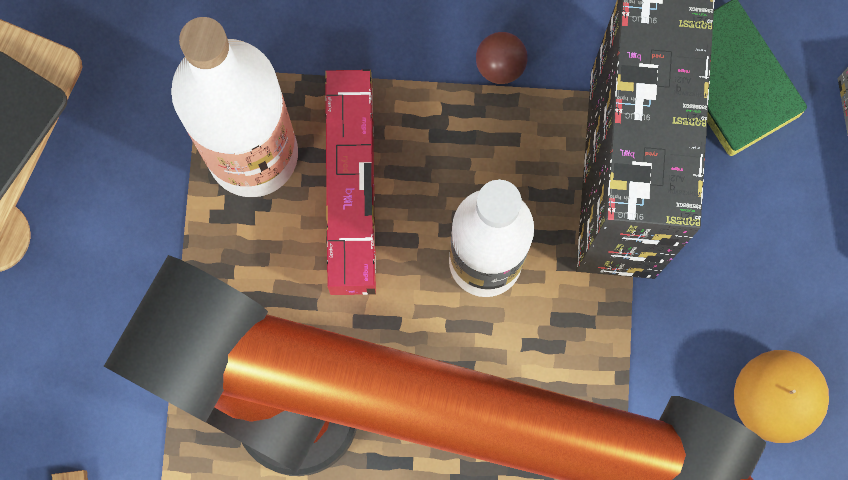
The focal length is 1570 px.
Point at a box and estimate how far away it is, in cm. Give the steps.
Position in the image: (350, 182)
Opposite edges: (349, 70), (351, 294)
Apparent size = sqrt((351 - 349)^2 + (294 - 70)^2) = 224 px
Real size: about 18.1 cm
Distance = focal length * real size / apparent size = 1570 * 18.1 / 224 = 126.9 cm
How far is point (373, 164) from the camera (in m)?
1.285
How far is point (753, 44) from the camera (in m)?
1.296
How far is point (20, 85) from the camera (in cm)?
117.6
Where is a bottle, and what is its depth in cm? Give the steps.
Position in the image: (233, 110)
Opposite edges: (182, 122), (280, 90)
Apparent size = sqrt((280 - 182)^2 + (122 - 90)^2) = 103 px
Real size: about 7.3 cm
Distance = focal length * real size / apparent size = 1570 * 7.3 / 103 = 111.3 cm
